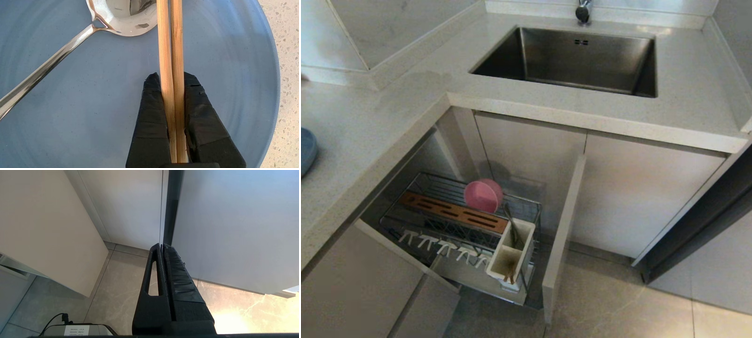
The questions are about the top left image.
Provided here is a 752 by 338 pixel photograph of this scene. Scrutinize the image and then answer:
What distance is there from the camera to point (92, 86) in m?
0.153

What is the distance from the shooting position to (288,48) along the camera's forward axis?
174 millimetres

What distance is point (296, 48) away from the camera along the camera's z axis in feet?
0.574

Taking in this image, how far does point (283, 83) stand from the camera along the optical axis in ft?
0.581

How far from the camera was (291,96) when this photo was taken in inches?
7.12

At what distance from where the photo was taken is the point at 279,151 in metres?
0.182

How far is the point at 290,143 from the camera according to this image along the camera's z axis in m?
0.183
